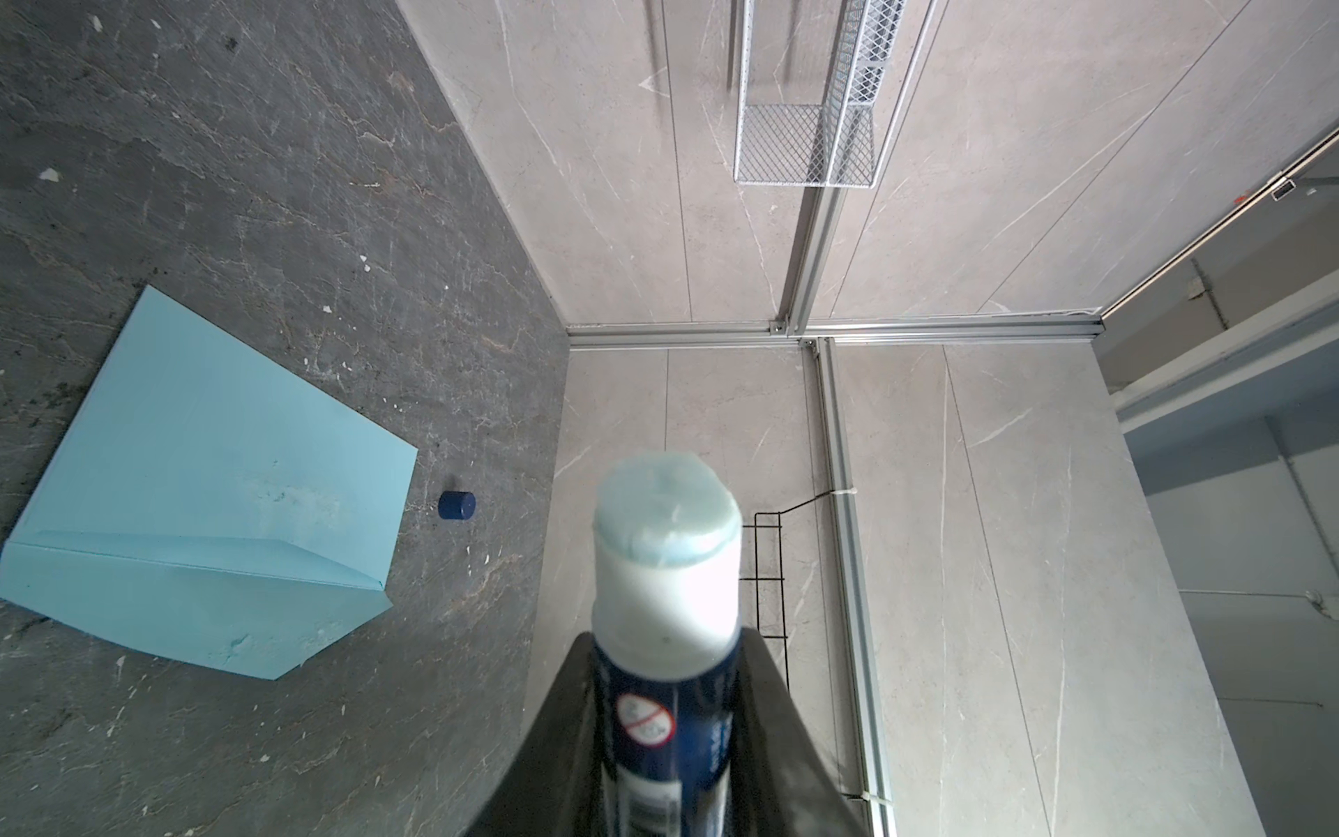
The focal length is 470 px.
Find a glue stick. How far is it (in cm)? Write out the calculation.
Pixel: (667, 513)
Opposite edges: (596, 644), (737, 646)
Apparent size = sqrt((737 - 596)**2 + (646 - 644)**2) = 141 px
Real size ~ 2.2 cm
Depth = focal length * real size / apparent size = 470 * 2.2 / 141 = 7.3 cm
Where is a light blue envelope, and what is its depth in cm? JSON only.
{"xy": [202, 538], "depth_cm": 24.0}
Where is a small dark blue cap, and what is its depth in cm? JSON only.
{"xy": [457, 501], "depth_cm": 44.9}
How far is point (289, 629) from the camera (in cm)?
27.4
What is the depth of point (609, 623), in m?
0.07
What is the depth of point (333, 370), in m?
0.33
